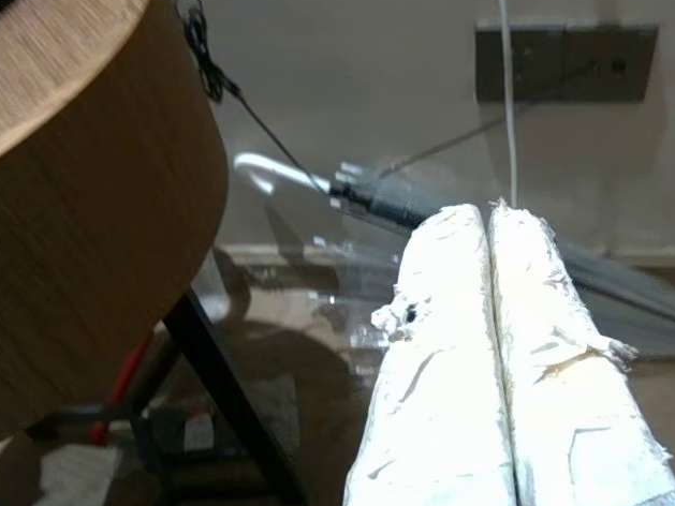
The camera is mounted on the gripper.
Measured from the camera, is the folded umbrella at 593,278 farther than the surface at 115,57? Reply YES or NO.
YES
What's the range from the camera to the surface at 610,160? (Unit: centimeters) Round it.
around 76 centimeters
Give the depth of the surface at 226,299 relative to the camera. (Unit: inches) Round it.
around 40 inches
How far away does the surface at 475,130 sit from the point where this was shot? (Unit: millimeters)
around 764 millimeters
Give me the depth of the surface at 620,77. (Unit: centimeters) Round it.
around 67 centimeters
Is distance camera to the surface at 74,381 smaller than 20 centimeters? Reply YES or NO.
NO
